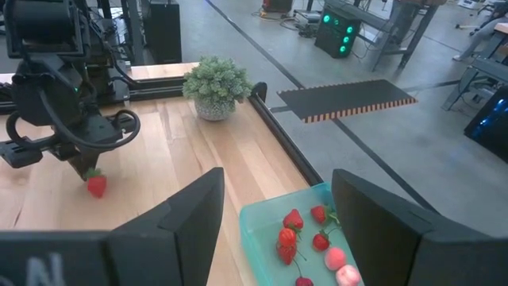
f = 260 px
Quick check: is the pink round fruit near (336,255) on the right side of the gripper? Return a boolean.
true

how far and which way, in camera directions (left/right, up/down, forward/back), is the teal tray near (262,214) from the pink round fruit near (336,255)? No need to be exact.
110 mm to the left; 54 mm up; 24 mm forward

